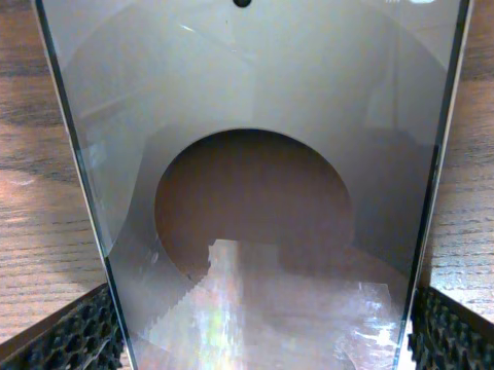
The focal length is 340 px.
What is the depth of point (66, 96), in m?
0.07
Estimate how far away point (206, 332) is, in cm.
9.3
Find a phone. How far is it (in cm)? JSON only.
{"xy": [257, 109], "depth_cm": 6.9}
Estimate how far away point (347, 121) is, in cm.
7.0
